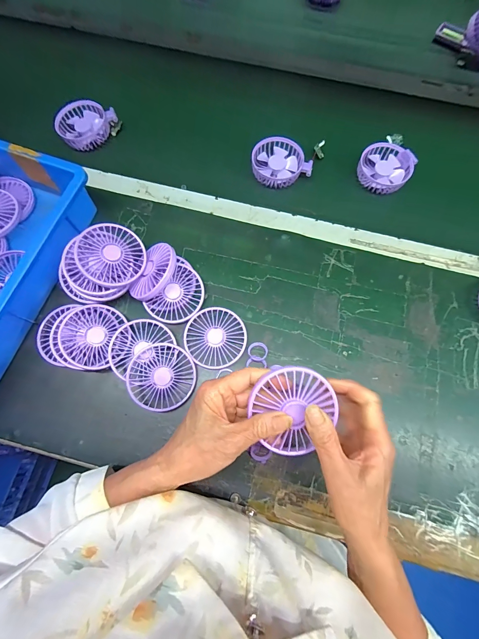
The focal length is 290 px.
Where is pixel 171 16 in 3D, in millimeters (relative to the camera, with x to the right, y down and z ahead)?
(-157, -698, 674)

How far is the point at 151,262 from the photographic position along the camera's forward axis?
0.41 meters

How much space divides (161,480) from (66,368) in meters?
0.23

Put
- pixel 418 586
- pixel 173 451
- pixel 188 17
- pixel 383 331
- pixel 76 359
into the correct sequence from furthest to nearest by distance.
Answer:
pixel 418 586 → pixel 188 17 → pixel 383 331 → pixel 76 359 → pixel 173 451

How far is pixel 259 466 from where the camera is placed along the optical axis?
377 millimetres

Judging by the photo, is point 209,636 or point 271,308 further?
point 271,308

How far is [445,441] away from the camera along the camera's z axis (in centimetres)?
38.6

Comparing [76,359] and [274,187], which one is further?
[274,187]

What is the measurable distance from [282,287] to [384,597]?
1.141 feet

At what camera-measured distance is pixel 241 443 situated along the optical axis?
0.863ft

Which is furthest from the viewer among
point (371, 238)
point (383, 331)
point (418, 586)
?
point (418, 586)

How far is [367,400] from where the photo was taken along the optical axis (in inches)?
10.88

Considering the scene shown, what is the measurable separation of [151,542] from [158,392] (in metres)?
0.18

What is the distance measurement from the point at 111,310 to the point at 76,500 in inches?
9.02

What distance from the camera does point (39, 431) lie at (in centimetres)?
38.6

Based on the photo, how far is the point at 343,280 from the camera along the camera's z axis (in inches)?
17.67

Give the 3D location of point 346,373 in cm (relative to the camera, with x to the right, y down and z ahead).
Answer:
(14.8, 7.5, 40.7)

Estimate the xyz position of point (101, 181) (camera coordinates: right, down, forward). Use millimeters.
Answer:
(-229, -228, 486)

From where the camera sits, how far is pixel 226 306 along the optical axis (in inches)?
17.10

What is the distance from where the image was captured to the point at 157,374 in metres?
0.38

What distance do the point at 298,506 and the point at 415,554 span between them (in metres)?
0.15

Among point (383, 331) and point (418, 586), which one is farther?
point (418, 586)

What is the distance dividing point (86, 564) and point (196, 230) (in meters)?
0.41
